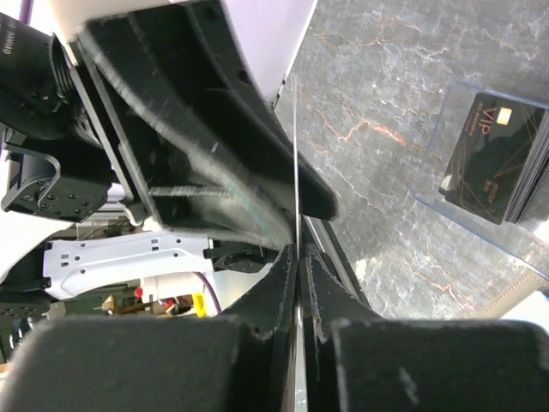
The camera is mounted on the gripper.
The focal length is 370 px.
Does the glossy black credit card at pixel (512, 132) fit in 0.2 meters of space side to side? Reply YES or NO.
YES
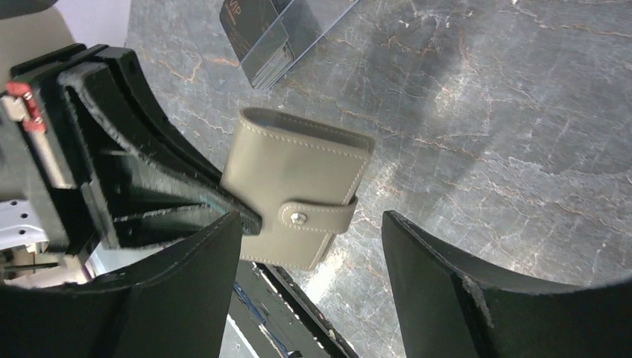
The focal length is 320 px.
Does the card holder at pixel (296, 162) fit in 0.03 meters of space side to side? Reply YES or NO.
NO
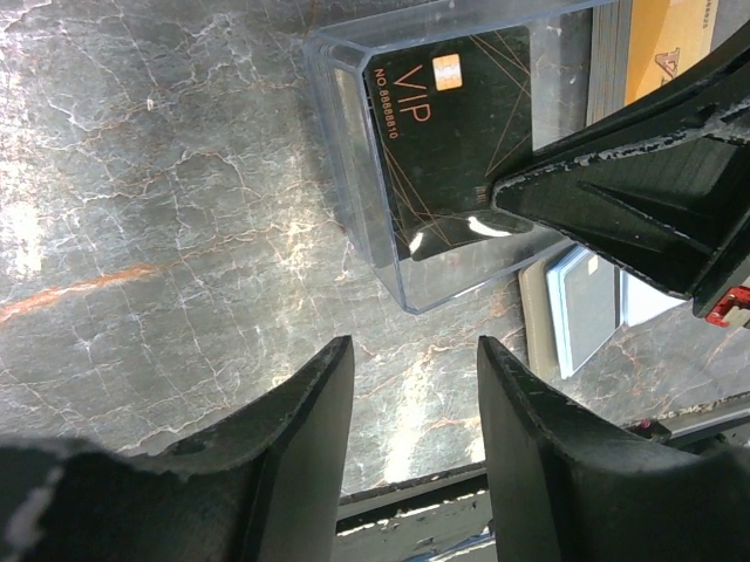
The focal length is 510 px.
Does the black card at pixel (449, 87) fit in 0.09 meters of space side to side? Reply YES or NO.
YES
